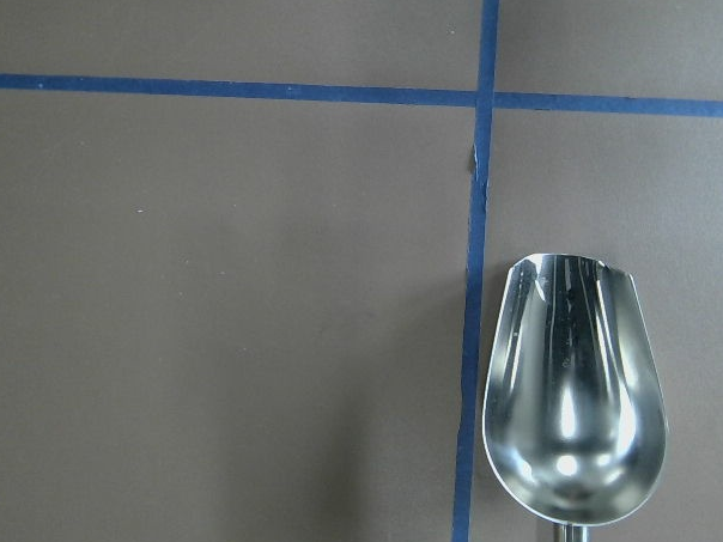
I need the actual distance from pixel column 55, row 30 to pixel column 362, row 68, not the on-screen one. No need to be exact. -> 8 inches.
If I'm looking through this camera, how far away is the metal scoop? No need to be exact. -> 12 inches.
How much distance separates the camera from pixel column 400, row 456? No need to be exact. -> 13 inches.
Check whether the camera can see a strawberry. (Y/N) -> N.
